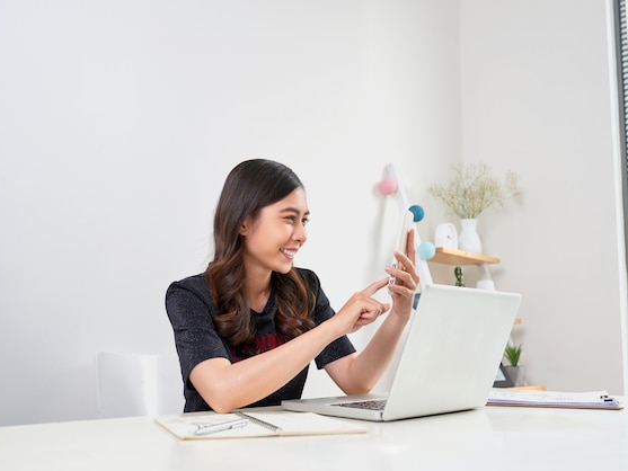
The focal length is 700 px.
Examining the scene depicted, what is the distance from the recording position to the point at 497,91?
3458 millimetres

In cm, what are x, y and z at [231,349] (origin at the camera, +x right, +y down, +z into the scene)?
(-18, 25, 156)

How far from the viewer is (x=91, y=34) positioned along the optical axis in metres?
1.96

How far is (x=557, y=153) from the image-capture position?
3.22 m

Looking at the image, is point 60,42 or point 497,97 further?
point 497,97

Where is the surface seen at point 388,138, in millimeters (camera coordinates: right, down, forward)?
(322, -422, 3033)

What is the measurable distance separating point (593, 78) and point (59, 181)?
2395 millimetres

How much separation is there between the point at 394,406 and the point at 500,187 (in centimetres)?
247

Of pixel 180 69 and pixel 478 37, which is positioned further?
pixel 478 37

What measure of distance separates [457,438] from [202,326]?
64cm

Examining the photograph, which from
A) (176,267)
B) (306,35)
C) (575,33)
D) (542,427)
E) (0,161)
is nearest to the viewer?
(542,427)

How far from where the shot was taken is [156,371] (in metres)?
1.78

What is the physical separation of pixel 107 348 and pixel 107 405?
0.17 meters

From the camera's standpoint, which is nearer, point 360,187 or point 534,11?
point 360,187

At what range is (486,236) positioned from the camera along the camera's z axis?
3.40m

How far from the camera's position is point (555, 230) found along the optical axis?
3182mm

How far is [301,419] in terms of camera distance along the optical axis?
1058 millimetres

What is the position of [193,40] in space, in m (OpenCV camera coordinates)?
(-0.39, -0.63, 2.25)

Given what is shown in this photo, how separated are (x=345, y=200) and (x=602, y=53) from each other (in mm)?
1406

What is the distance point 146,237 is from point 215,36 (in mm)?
740

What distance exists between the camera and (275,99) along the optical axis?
2512mm

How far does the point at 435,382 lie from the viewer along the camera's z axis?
110 centimetres

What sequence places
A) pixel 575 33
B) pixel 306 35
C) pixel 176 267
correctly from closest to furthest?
pixel 176 267 < pixel 306 35 < pixel 575 33
